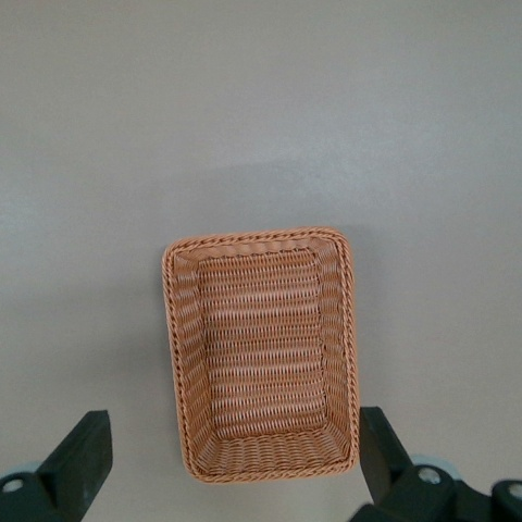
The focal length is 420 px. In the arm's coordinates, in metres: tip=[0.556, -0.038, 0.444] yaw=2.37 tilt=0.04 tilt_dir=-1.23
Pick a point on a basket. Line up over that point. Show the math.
Basket: at (259, 301)
Going straight down, the gripper lands at: (263, 274)
Error right in the image ≈ -0.006 m
Error up in the image ≈ -0.040 m
Image right, in the arm's axes = (cos(yaw), sin(yaw)) = (cos(2.37), sin(2.37)) = (-0.717, 0.697)
Image up, in the arm's axes = (-sin(yaw), cos(yaw)) = (-0.697, -0.717)
Move = error right × image right + error up × image up = -0.006 × (-0.717, 0.697) + (-0.040) × (-0.697, -0.717) = (0.032, 0.024) m
Goal = tip + move = (0.556, -0.038) + (0.032, 0.024) = (0.588, -0.014) m
Length of the move = √(0.032² + 0.024²) = 0.040 m
Lined up already (within 0.02 m)? 0.040 ≥ 0.02, so no
